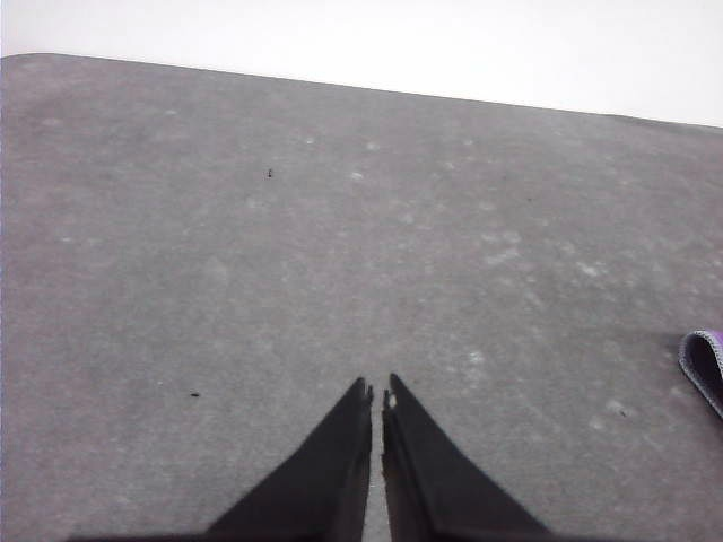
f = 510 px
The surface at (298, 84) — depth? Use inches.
26.6 in
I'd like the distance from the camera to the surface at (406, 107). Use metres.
0.658 m
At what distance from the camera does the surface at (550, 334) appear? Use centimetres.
32.3 cm
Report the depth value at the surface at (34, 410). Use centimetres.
23.2 cm
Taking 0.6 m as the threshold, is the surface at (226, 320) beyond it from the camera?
no
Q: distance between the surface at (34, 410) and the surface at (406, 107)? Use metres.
0.540 m
